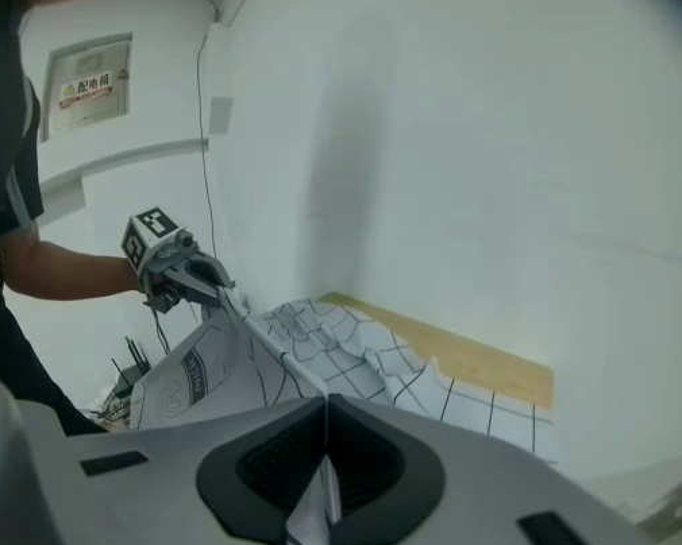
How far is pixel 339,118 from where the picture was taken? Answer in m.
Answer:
0.455 m.
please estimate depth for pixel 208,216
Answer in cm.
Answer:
96.7 cm.
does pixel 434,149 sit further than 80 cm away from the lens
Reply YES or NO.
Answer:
NO.
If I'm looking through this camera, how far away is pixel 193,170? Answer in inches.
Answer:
34.5 in.
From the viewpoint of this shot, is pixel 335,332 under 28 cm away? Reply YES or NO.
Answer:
NO.
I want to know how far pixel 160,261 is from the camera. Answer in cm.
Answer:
23.8 cm.
